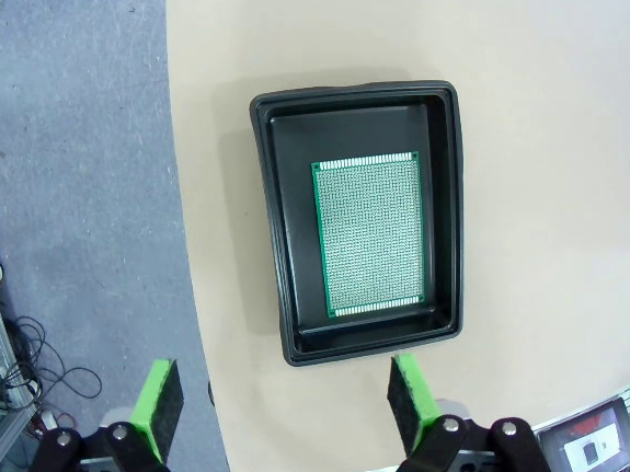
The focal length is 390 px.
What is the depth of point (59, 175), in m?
1.110
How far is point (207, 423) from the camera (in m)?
1.385
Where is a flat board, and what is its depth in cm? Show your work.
Location: (367, 233)
Endpoints: (320, 240), (422, 229)
Span in pixels = sqrt((422 - 320)**2 + (240 - 229)**2) = 103 px
Real span ~ 8.0 cm
Depth = focal length * real span / span in pixels = 390 * 8.0 / 103 = 30.3 cm
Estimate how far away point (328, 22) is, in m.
0.247
